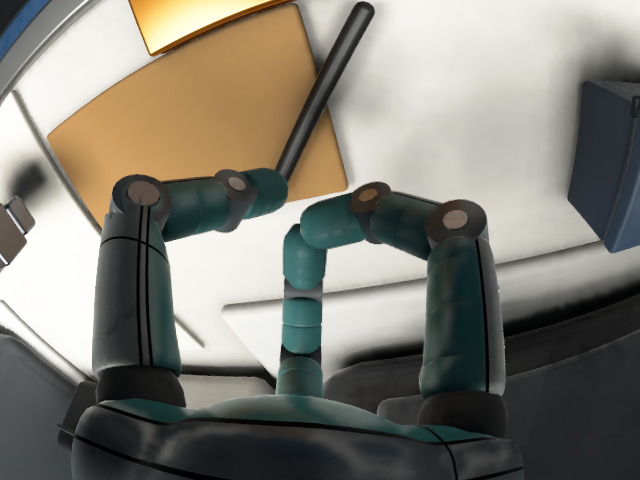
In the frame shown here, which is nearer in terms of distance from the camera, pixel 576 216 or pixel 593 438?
pixel 593 438

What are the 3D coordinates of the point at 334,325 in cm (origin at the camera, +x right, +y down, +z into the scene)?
(1.4, 8.1, 28.2)

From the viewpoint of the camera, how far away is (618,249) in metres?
0.13

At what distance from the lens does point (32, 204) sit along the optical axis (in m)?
0.21

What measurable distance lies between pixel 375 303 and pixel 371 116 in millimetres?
158

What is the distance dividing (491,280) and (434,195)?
0.500 feet

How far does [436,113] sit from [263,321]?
23.3 centimetres

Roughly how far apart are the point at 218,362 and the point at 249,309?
16.8 centimetres

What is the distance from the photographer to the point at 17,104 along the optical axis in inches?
5.78

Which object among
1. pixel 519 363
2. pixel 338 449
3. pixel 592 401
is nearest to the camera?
pixel 338 449

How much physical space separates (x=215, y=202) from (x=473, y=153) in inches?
6.59

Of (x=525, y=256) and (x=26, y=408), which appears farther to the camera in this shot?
(x=26, y=408)

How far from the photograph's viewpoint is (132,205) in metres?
0.07

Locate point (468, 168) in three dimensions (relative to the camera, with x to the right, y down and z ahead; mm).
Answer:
(101, -49, 186)

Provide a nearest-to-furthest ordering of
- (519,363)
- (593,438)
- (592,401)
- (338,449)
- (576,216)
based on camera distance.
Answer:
1. (338,449)
2. (593,438)
3. (592,401)
4. (576,216)
5. (519,363)

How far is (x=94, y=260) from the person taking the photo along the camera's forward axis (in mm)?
258

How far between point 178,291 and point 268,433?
302 mm

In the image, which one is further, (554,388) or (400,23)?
(554,388)

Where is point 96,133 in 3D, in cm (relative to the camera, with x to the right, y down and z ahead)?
(-16.0, -7.6, 16.8)

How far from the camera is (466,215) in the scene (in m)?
0.07

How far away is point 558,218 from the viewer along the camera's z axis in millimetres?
205

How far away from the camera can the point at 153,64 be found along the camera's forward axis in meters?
0.14

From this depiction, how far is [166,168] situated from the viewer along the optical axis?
0.19m
